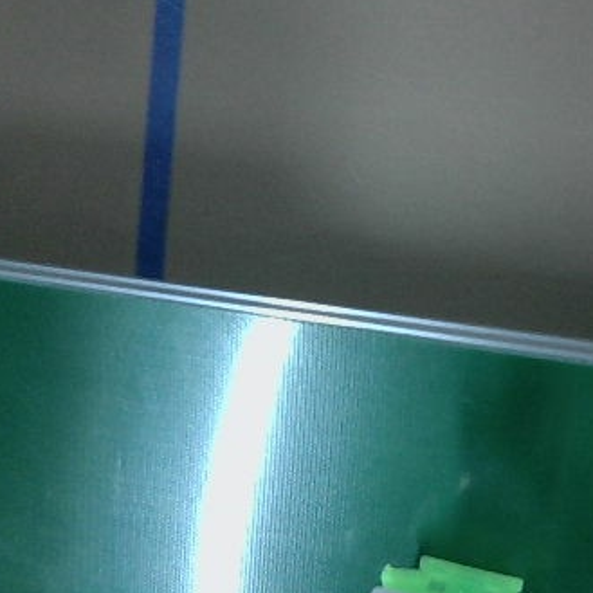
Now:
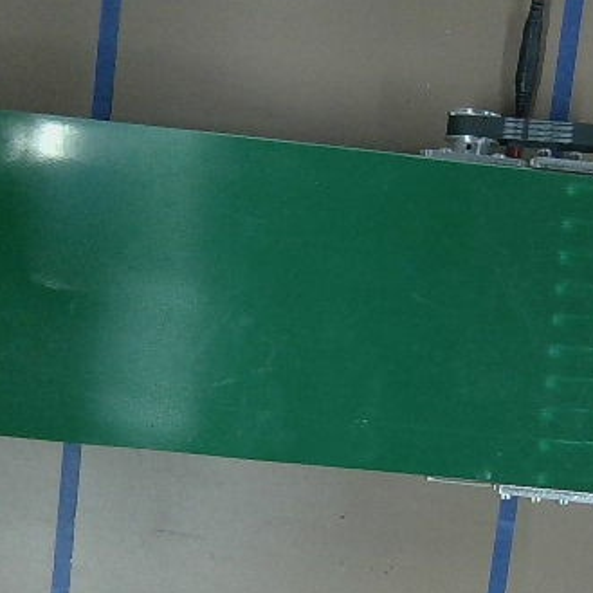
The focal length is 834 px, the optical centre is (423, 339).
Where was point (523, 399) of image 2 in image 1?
out of view
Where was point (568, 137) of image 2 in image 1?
out of view
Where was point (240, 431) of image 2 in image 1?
out of view
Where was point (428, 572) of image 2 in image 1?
out of view
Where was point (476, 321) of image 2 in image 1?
out of view
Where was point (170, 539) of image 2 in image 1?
out of view
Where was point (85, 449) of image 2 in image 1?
out of view
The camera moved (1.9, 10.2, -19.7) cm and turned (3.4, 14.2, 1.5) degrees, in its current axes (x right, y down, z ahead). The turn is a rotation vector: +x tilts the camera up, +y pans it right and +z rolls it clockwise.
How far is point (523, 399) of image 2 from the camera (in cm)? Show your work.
Match in image 1: out of view, so can't triangulate
Estimated depth ≈ 39.6 cm
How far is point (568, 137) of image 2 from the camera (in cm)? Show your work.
Match in image 1: out of view, so can't triangulate
Estimated depth ≈ 39.0 cm
